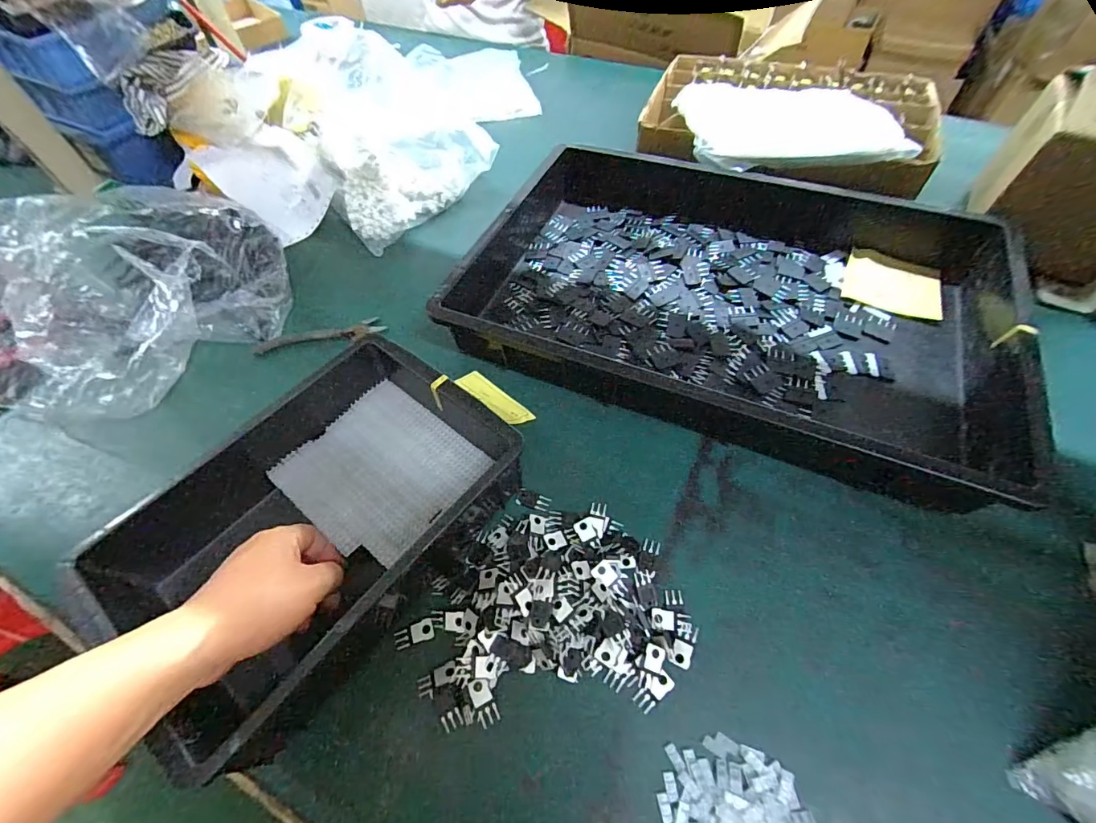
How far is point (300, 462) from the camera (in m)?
0.355
